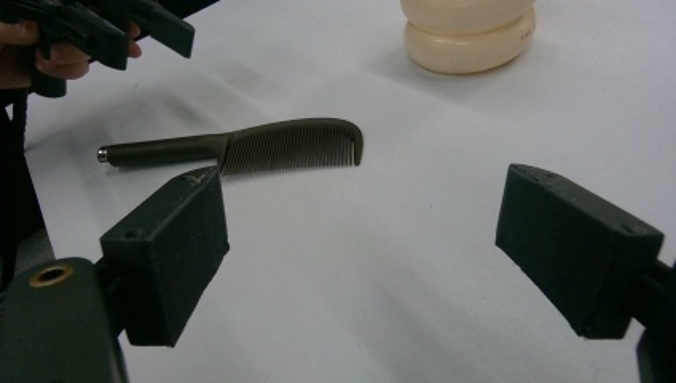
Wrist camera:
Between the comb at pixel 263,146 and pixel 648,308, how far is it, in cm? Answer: 23.0 cm
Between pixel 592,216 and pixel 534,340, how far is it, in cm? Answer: 8.7 cm
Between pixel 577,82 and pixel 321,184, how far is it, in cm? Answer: 19.3 cm
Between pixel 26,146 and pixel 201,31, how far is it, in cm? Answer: 25.6 cm
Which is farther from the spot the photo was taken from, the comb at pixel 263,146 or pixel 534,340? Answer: The comb at pixel 263,146
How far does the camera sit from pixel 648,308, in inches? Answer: 2.6 in
